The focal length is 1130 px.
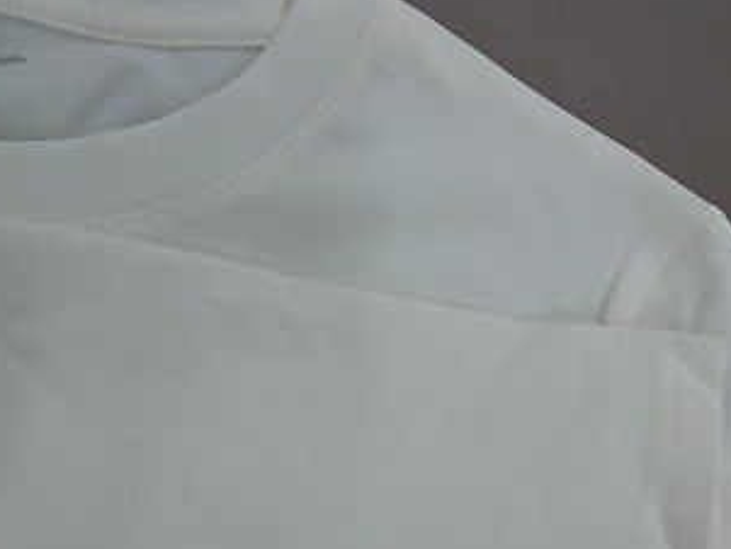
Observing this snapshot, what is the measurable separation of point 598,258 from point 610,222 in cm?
1.2

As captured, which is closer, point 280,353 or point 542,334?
point 280,353

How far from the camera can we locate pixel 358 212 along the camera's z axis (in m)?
0.30

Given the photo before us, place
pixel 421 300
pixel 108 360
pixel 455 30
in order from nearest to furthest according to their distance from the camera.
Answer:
pixel 108 360 < pixel 421 300 < pixel 455 30

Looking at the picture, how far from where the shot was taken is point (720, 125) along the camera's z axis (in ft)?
1.11

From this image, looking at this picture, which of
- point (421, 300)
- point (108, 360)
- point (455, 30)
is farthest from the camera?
point (455, 30)

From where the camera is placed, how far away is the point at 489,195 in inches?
12.24

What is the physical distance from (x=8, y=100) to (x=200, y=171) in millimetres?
47

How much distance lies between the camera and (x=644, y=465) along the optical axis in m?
0.30

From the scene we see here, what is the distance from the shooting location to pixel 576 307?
311 millimetres

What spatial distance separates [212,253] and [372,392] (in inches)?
2.07

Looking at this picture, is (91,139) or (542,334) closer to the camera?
(91,139)

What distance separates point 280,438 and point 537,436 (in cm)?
6.8

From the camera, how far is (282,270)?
290 millimetres

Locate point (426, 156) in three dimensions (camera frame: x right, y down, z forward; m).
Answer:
(0.017, -0.032, 0.308)

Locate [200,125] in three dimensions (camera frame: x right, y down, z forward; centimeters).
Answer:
(-4.1, -3.8, 29.3)

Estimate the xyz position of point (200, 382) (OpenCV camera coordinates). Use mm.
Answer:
(-39, 25, 277)

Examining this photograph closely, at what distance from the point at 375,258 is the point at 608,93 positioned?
9.2 cm

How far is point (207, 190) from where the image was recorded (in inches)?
11.40

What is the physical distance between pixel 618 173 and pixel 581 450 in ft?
0.27

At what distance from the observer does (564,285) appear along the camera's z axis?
1.021ft

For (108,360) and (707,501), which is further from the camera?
(707,501)

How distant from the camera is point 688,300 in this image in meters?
0.32
